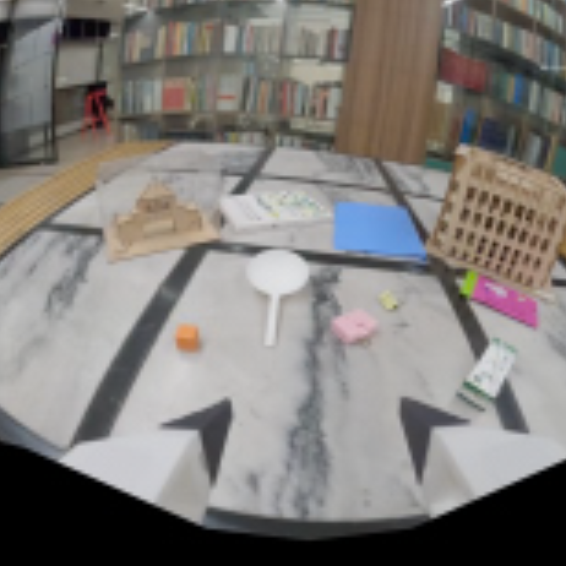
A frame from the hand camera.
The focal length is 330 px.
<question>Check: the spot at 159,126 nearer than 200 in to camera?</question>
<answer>yep</answer>
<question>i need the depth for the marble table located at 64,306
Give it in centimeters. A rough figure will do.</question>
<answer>51 cm</answer>
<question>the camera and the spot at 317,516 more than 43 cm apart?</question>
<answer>nope</answer>
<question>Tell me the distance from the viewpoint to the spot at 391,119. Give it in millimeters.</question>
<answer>2013 mm</answer>
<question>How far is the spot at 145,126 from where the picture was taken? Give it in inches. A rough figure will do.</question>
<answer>96 in</answer>
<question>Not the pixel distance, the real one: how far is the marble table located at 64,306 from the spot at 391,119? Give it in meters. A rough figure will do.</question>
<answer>2.28 m</answer>
